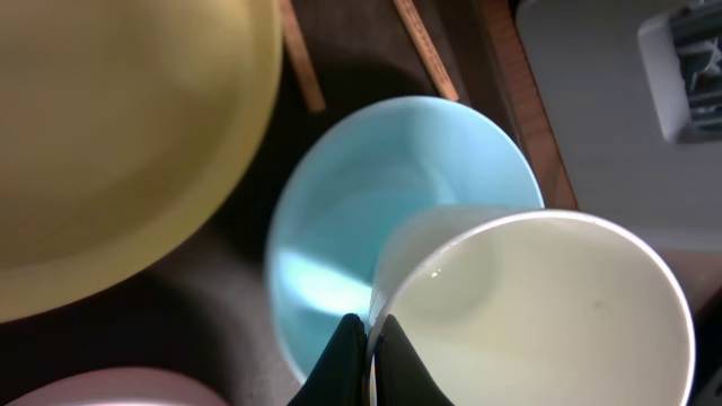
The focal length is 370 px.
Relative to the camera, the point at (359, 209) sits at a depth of 159 mm.
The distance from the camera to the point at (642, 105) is 183 mm.
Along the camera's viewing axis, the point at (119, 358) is 133 mm out.
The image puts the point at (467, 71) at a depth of 196 mm.
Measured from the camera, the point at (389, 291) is 83 mm away.
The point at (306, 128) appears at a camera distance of 159 mm.
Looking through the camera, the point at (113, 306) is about 132 mm away.
